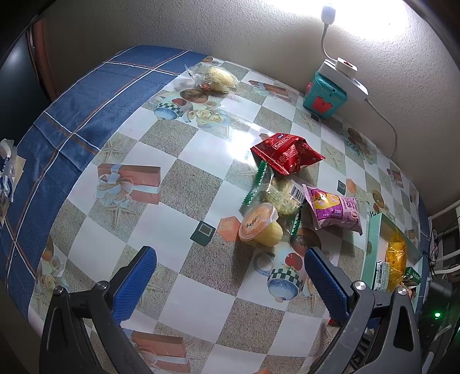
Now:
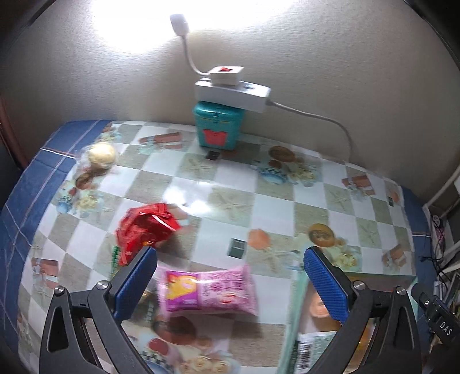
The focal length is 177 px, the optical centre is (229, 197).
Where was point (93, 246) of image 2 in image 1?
[224, 157]
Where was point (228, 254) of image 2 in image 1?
[338, 190]
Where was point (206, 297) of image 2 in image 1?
[345, 209]
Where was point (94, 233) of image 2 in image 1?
[223, 145]
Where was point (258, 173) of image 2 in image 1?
[344, 142]
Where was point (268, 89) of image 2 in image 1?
[366, 89]
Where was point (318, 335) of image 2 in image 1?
[382, 262]
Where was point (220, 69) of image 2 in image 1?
[344, 62]
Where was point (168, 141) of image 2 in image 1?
[277, 92]
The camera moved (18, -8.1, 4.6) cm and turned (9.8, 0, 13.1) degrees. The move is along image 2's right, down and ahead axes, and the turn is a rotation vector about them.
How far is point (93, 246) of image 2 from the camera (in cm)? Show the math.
In image 1: (224, 157)
Lens distortion: too large to triangulate
Depth by eye ≈ 19.2 cm
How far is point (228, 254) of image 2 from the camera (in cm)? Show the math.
In image 1: (338, 190)
Lens distortion: too large to triangulate
Depth by eye ≈ 21.4 cm
